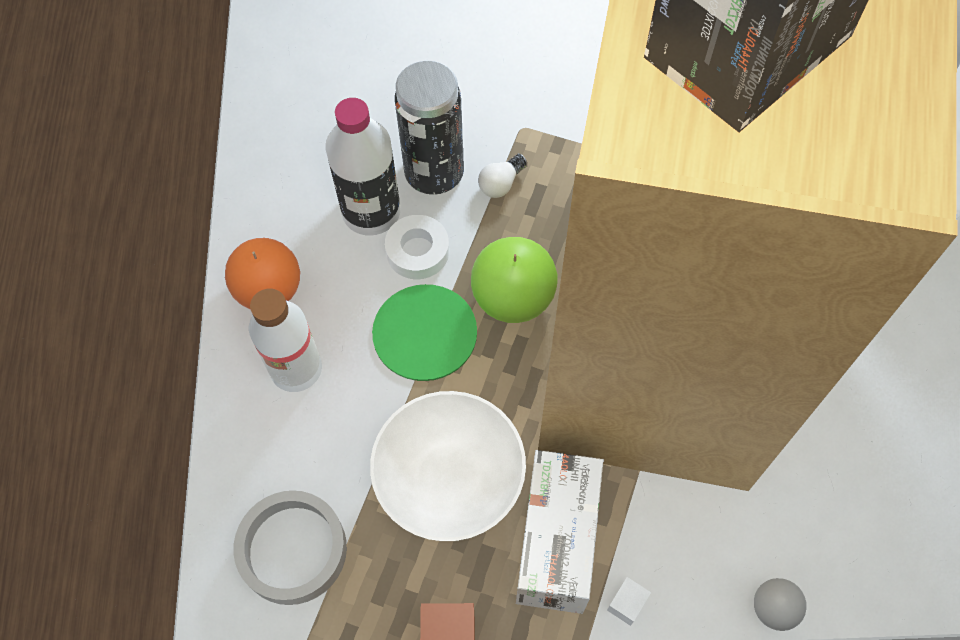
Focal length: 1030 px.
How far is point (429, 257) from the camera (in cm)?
101.3
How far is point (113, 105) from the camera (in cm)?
211.8
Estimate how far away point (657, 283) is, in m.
0.619
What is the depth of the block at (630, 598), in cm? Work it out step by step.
Real span ~ 3.2 cm
Edges: (619, 617), (639, 585)
Span in pixels = sqrt((639 - 619)**2 + (617 - 585)**2) = 38 px
Depth = focal length * real span / span in pixels = 1030 * 3.2 / 38 = 86.7 cm
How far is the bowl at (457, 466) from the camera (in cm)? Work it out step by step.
Real span ~ 13.6 cm
Edges: (370, 466), (525, 466)
Span in pixels = 525 - 370 = 155 px
Depth = focal length * real span / span in pixels = 1030 * 13.6 / 155 = 90.4 cm
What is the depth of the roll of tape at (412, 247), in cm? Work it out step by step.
Real span ~ 6.2 cm
Edges: (385, 247), (448, 247)
Span in pixels = 448 - 385 = 63 px
Depth = focal length * real span / span in pixels = 1030 * 6.2 / 63 = 101.4 cm
